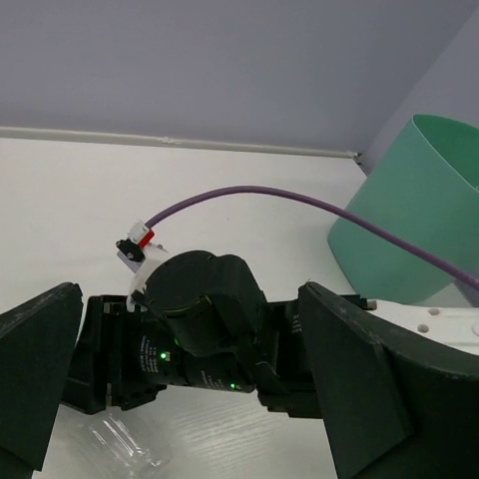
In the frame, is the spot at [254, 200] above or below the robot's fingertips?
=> In the frame, the spot at [254, 200] is above the robot's fingertips.
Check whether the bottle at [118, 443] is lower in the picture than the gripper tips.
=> Yes.
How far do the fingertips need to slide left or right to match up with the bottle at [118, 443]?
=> It comes to 85 millimetres left.
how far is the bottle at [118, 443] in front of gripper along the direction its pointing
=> 13 millimetres.
